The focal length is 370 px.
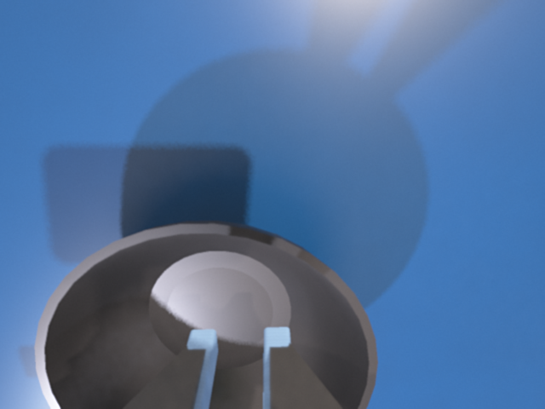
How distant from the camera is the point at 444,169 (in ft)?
0.468

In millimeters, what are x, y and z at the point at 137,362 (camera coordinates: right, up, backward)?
(-57, -67, -157)

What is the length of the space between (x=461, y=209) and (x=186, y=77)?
11.7 cm

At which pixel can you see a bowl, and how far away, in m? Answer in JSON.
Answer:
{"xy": [199, 288], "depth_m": 0.154}

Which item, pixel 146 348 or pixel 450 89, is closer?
pixel 450 89

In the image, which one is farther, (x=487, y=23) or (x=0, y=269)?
(x=0, y=269)

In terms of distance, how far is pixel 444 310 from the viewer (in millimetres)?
166

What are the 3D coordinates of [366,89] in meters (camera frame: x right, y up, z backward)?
(0.033, 0.041, -0.131)

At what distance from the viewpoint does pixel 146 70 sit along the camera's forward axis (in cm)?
12.7

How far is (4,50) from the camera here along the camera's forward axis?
12.4cm

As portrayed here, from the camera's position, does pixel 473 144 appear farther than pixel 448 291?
No

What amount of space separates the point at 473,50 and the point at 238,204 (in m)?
0.100

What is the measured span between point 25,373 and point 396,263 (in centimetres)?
17.6

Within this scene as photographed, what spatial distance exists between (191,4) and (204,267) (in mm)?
95

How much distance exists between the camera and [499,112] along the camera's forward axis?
135mm

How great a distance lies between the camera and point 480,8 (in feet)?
0.404

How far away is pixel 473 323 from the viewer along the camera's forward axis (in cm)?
16.9

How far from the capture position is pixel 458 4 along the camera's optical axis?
0.123m
